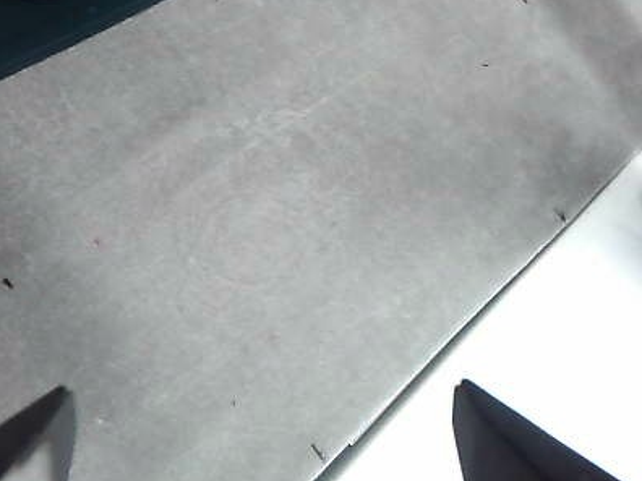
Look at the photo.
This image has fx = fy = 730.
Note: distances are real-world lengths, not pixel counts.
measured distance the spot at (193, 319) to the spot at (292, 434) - 6.9 centimetres
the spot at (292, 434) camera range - 33.9 centimetres
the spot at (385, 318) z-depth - 38.1 centimetres
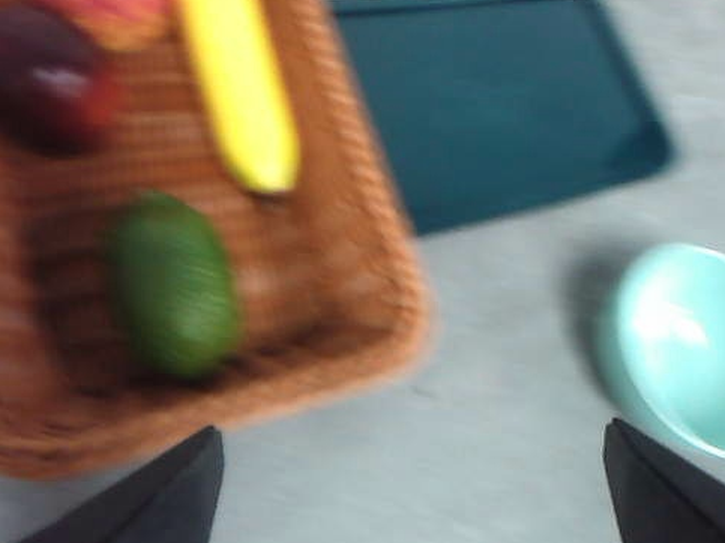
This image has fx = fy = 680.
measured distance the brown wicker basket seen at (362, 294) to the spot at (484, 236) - 10.9 centimetres
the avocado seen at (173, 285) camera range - 29.5 centimetres
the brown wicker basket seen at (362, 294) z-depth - 34.5 centimetres
